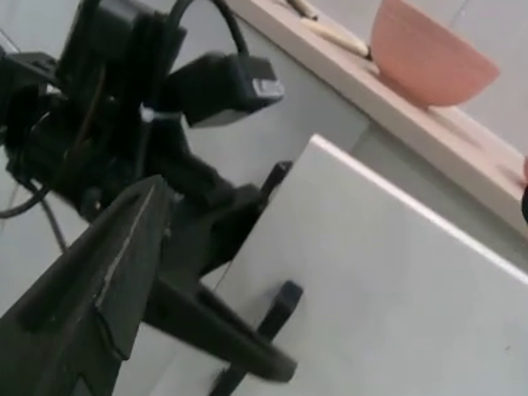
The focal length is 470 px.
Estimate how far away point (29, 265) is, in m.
0.656
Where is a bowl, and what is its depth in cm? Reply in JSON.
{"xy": [438, 72], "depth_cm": 44.5}
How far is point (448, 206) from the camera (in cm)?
36.2
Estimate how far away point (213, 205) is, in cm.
25.6
